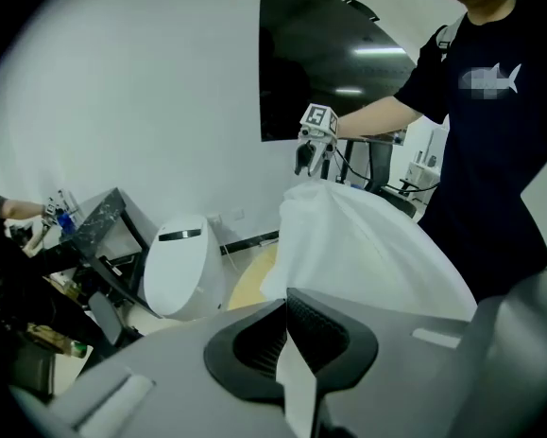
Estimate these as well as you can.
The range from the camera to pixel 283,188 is 116 cm.
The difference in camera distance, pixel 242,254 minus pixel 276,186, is 17 cm.
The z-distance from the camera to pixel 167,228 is 84 cm.
